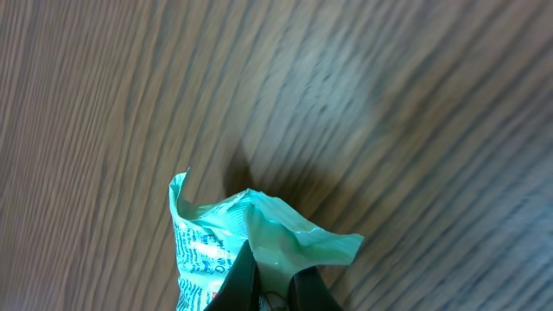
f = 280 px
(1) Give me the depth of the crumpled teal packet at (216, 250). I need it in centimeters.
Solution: 10.7 cm
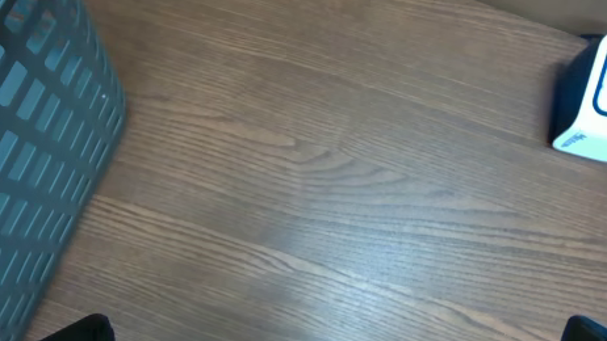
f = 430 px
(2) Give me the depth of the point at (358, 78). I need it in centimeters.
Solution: 50.0 cm
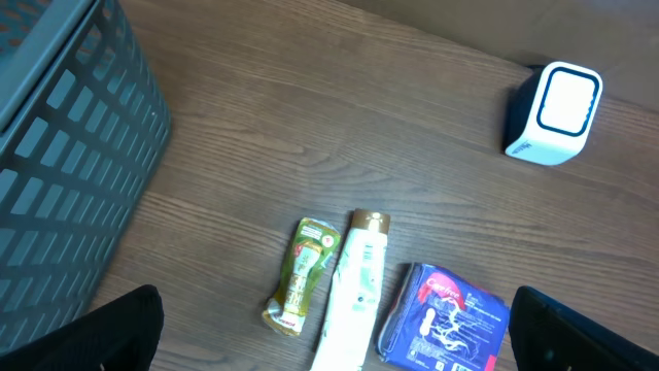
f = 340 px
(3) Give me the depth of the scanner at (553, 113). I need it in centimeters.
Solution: 45.1 cm
